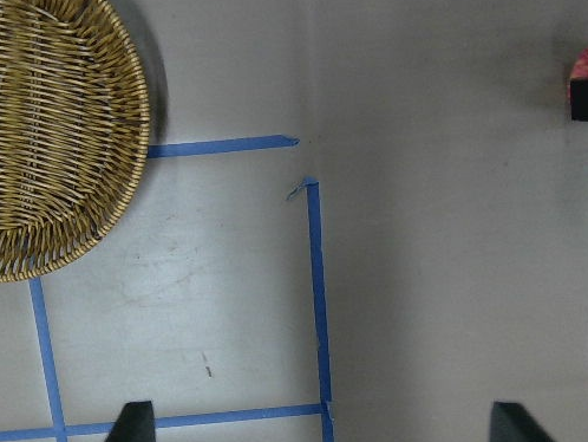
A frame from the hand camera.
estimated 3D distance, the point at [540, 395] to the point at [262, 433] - 25.0 cm.
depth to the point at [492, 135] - 45.4 cm.
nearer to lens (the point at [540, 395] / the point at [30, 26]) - The point at [30, 26].
